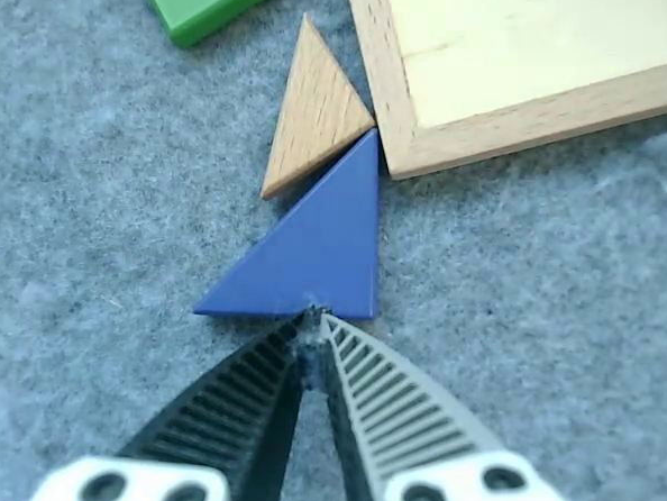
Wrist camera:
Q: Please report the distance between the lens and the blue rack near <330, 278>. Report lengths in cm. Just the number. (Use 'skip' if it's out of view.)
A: skip
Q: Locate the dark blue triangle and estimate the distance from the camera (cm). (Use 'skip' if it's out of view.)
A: <317, 253>, 12.2 cm
